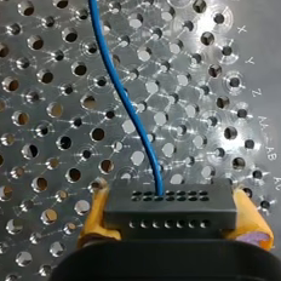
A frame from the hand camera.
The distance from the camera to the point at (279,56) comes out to 22.8cm.
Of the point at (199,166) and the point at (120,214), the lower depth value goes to the point at (120,214).
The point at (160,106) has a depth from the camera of 22.3cm.
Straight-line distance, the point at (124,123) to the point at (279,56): 10.7cm.
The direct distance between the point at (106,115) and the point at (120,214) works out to 12.7cm.
